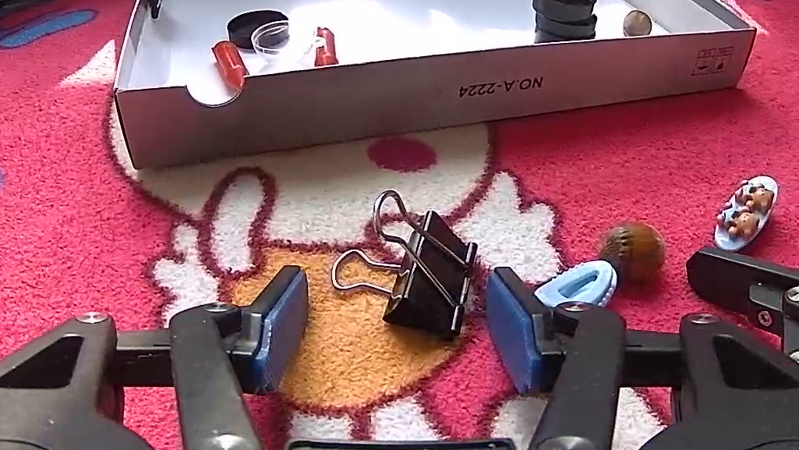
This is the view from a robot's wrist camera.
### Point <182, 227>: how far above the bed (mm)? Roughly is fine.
It's 0 mm up.

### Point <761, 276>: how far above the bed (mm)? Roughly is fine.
Its height is 21 mm.

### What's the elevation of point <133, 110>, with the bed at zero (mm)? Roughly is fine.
It's 28 mm up.

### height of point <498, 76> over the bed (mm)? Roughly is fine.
It's 22 mm up.

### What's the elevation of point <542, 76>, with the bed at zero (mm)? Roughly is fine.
It's 20 mm up.

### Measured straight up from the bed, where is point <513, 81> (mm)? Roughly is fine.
It's 19 mm up.

